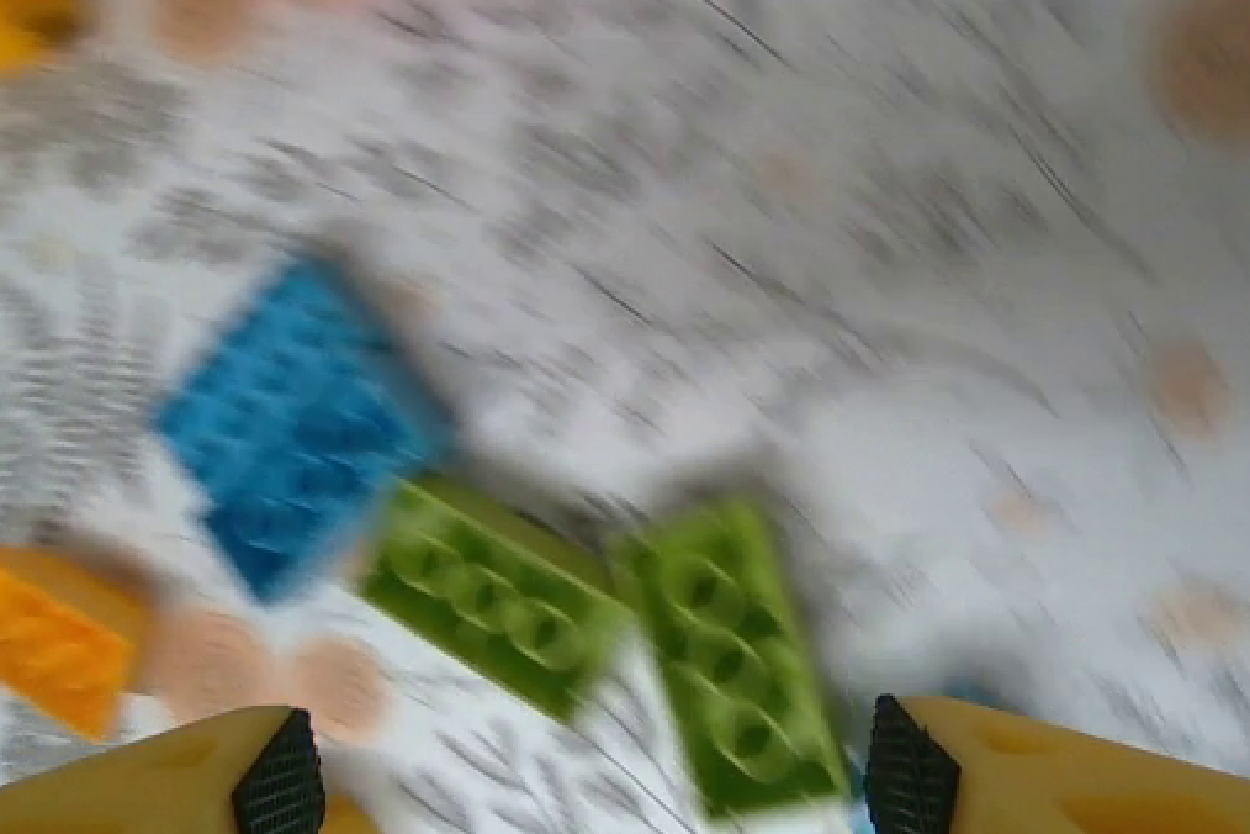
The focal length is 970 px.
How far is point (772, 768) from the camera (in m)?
0.199
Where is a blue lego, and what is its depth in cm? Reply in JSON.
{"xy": [297, 418], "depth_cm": 23.8}
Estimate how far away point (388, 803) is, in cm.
25.2
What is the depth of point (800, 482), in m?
0.217
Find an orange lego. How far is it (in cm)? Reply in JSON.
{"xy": [33, 640], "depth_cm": 26.8}
